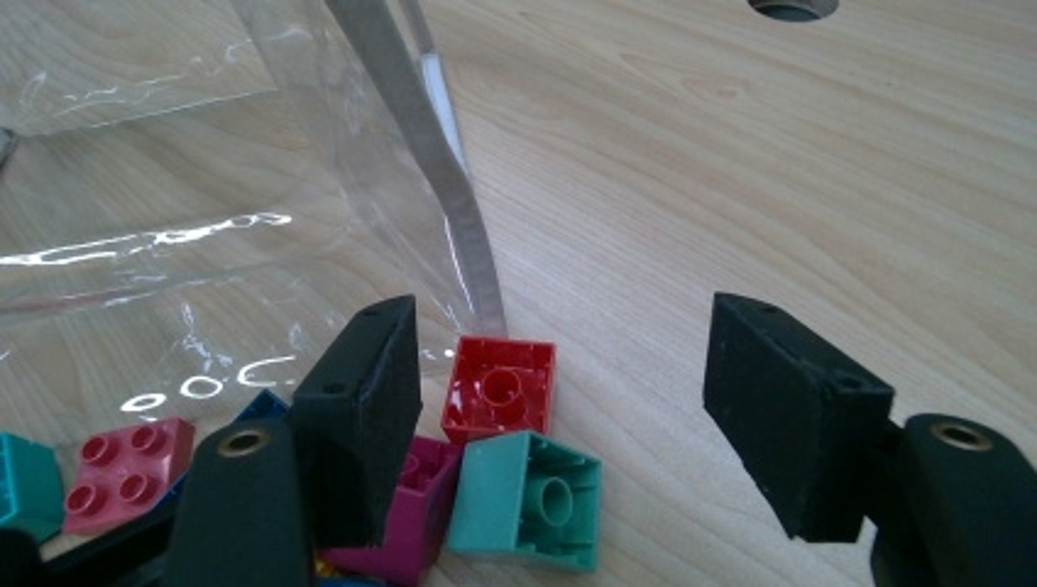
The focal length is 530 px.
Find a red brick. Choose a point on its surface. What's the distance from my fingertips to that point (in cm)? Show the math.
Where the fingertips would meet: pixel (559, 324), depth ≈ 11.2 cm
Red brick: pixel (497, 390), depth ≈ 16.8 cm
Ahead = object depth - fingertip depth = 16.8 - 11.2 = 5.6 cm
Right of the fingertips ≈ -1.5 cm
Down from the fingertips ≈ 2.4 cm
Total distance = √(ahead² + right² + down²) = √(5.6² + (-1.5)² + 2.4²) = 6.3 cm
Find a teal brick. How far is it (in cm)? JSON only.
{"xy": [527, 502], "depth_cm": 14.4}
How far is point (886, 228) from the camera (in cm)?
21.0
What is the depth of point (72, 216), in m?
0.256
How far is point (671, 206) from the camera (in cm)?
22.6
